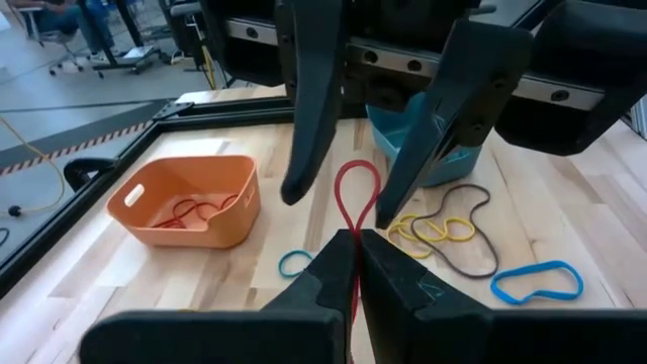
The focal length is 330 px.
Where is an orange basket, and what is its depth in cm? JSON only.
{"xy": [205, 185], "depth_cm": 41.9}
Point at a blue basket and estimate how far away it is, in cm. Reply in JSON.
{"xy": [391, 122], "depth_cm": 47.8}
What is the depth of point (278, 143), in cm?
51.6
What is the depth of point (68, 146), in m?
2.677
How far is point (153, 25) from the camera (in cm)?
472.3
